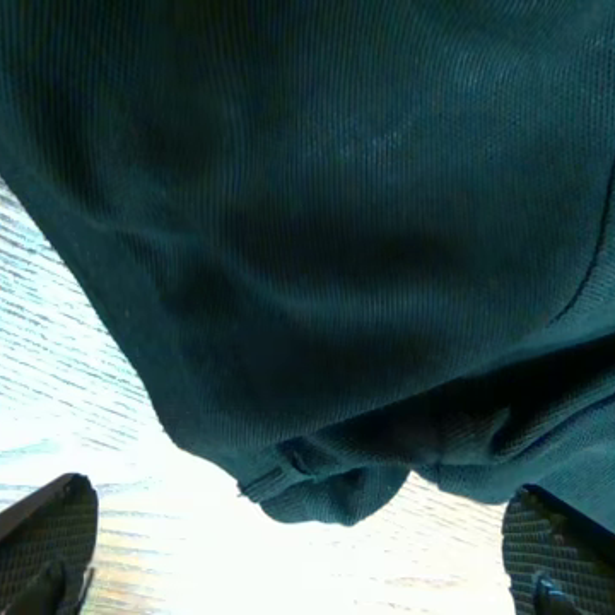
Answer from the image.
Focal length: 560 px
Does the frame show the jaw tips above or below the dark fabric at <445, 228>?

Below

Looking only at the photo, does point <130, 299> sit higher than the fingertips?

Yes

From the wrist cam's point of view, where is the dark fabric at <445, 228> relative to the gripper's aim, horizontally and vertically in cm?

Right 2.7 centimeters / up 4.0 centimeters

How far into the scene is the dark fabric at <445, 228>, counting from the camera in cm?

10.5 centimeters

